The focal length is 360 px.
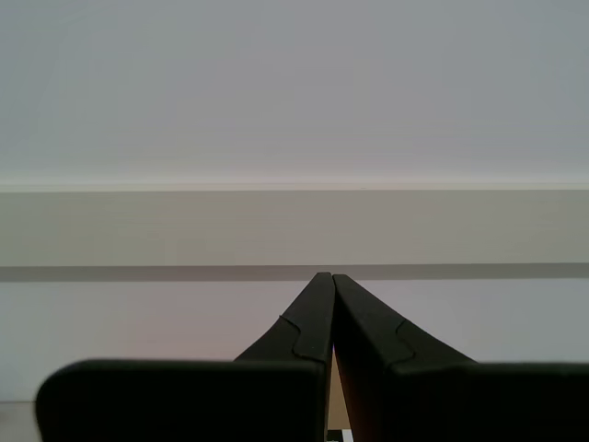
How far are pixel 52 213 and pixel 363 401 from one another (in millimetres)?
485

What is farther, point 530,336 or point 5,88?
point 530,336

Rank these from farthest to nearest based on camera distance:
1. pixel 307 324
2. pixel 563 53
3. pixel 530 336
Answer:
pixel 530 336 → pixel 563 53 → pixel 307 324

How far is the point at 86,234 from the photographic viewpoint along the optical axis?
1.447 ft

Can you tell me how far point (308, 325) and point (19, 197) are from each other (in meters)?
0.505

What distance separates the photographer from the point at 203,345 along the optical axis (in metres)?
0.457

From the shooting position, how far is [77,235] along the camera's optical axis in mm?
443

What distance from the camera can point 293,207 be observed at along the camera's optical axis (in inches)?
15.72

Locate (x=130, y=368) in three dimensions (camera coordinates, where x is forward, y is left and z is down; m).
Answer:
(0.034, 0.016, 0.014)

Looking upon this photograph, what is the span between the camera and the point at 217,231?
42.7 centimetres

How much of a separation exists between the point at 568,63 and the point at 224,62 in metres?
0.351

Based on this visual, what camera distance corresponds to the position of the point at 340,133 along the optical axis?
388 millimetres

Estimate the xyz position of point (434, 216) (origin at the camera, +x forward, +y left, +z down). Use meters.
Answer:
(0.394, -0.147, -0.007)

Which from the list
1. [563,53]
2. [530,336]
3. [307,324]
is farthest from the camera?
[530,336]

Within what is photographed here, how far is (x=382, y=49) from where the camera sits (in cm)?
35.9

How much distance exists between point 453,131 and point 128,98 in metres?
0.353

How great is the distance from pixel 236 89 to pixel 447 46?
0.221 m

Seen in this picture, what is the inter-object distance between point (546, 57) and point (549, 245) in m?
0.208

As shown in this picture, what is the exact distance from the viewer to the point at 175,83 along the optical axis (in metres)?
0.375

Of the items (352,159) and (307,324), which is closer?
(307,324)

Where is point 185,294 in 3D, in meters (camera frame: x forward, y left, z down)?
(0.499, 0.163, 0.100)

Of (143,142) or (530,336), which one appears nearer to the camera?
(143,142)

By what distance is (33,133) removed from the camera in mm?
400
